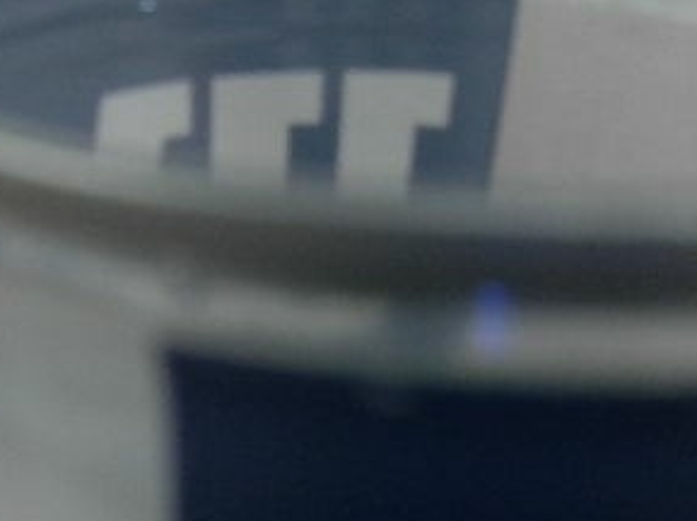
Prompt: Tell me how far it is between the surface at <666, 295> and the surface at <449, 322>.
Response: ~0.023 m

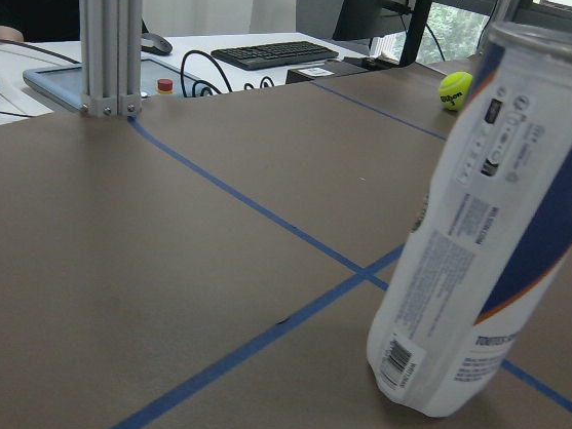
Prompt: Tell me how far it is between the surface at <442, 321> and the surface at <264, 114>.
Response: ~0.506 m

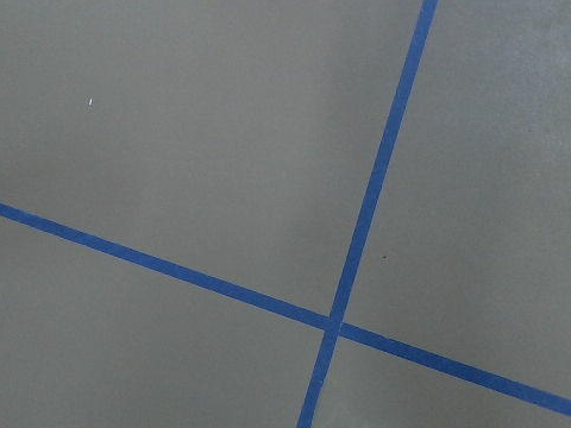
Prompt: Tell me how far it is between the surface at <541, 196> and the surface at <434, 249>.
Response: ~0.078 m

